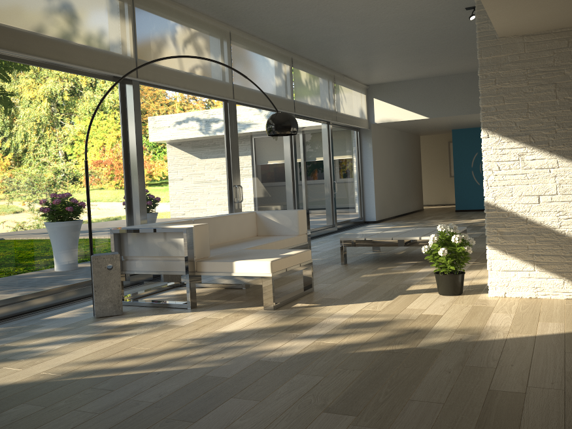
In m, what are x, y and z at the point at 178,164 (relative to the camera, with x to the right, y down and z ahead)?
(-1.22, -0.57, 6.56)

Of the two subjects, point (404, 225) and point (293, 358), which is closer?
point (293, 358)

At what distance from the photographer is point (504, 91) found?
4271mm

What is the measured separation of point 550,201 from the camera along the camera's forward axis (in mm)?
4180

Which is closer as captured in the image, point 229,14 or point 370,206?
point 229,14

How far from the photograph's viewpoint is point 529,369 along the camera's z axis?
2740 millimetres

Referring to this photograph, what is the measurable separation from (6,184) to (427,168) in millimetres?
16365

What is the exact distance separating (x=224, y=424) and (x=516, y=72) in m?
3.31

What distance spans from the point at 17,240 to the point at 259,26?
4306mm

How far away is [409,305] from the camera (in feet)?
14.0

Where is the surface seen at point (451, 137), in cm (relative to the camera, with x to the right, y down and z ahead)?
(547, -256, 1898)

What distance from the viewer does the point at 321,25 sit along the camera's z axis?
767cm

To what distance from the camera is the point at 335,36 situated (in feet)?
27.2

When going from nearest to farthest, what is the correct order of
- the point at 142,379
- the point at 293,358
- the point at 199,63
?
the point at 142,379 → the point at 293,358 → the point at 199,63

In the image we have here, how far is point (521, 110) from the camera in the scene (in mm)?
4226

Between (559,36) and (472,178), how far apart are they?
1143 cm

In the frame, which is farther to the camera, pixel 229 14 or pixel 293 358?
pixel 229 14

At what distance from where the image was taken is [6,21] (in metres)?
4.51

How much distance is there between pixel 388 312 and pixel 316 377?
55.0 inches

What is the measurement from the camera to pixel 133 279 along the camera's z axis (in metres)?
4.94

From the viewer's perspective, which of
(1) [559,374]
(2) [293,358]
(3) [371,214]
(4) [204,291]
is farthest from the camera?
(3) [371,214]

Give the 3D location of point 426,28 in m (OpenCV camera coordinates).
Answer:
(1.99, -2.63, 8.08)

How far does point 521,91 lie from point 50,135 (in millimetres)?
3888
